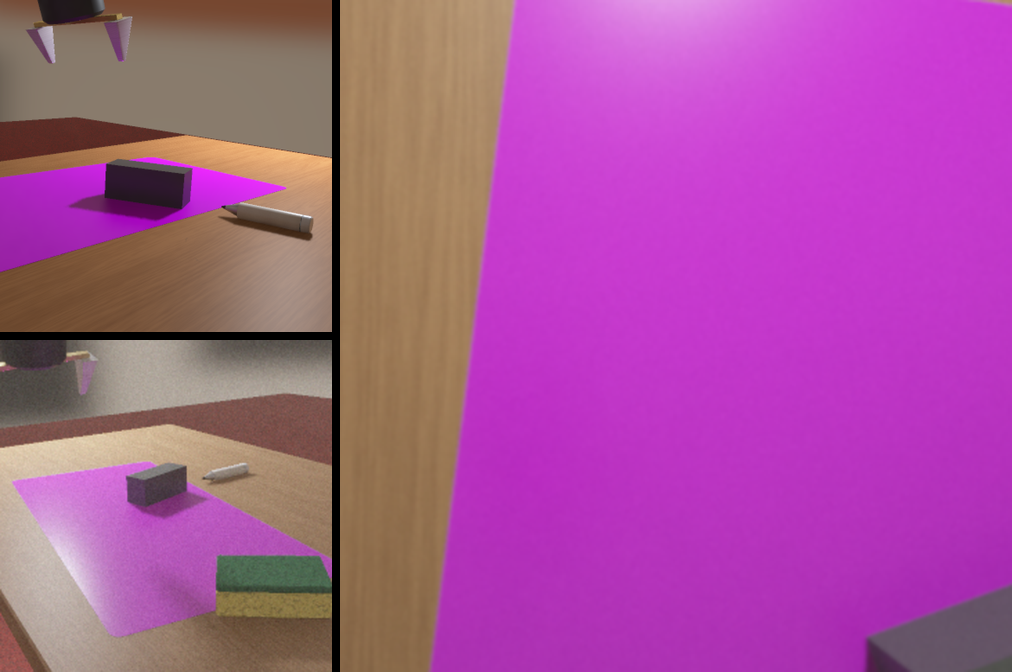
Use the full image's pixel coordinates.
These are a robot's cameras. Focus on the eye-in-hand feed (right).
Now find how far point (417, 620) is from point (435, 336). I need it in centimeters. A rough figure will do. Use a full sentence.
The direct distance between point (435, 336) and point (417, 620) works out to 8 centimetres.

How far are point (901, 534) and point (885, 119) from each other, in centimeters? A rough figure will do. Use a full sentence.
The distance from point (901, 534) to point (885, 119) is 12 centimetres.

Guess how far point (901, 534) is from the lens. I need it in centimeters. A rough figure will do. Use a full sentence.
Point (901, 534) lies at roughly 24 centimetres from the camera.

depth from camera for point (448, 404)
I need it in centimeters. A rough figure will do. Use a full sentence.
From where the picture was taken, point (448, 404) is about 22 centimetres away.

